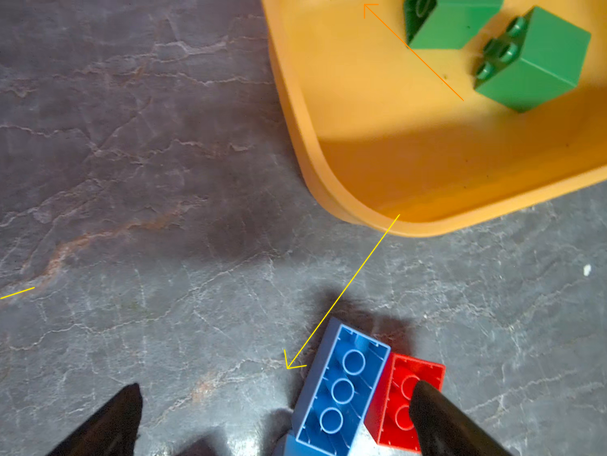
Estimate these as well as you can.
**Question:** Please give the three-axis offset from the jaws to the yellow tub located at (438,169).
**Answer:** 11 cm to the right, 5 cm up and 12 cm forward

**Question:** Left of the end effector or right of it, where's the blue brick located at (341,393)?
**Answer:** Right

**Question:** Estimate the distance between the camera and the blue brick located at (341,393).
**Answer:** 16 cm

